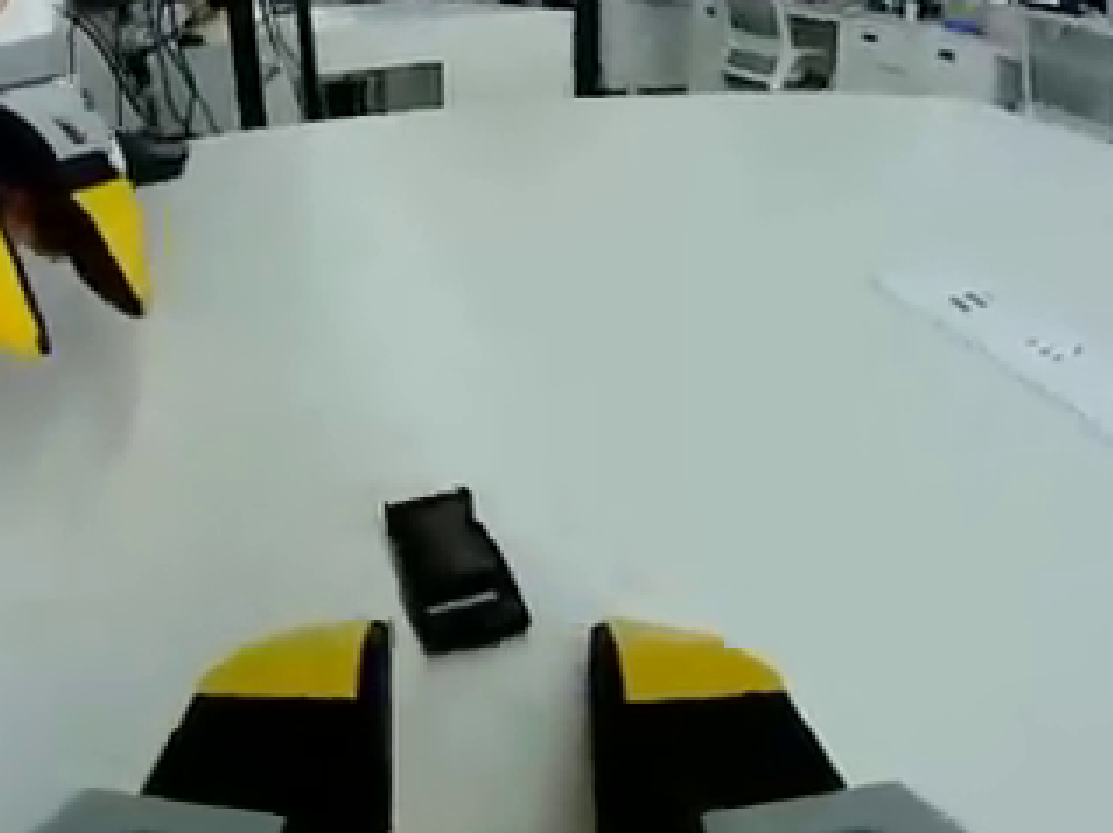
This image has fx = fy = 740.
Q: Across, is the small black plastic buckle bigger than 1cm? Reply YES or NO.
A: YES
Q: What's the z-distance of the small black plastic buckle from the camera? Measure in cm.
A: The small black plastic buckle sits about 13.9cm away.
Q: How far is the white round table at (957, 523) from me, looking through this camera? Measure in cm.
A: Depth: 15.6cm.
